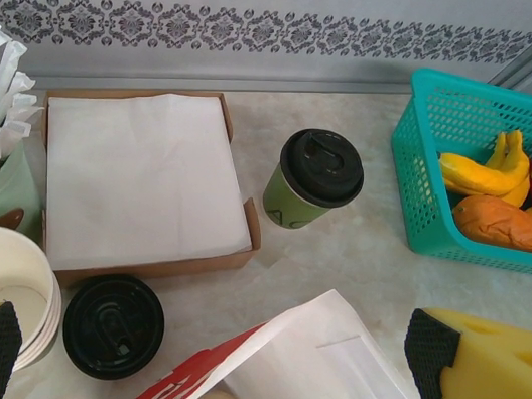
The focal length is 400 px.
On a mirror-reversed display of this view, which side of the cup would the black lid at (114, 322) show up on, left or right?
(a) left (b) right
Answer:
(b) right
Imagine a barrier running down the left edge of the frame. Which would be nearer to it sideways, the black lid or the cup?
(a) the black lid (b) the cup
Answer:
(a) the black lid
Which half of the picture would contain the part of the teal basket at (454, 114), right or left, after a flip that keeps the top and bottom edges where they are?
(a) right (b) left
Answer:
(b) left
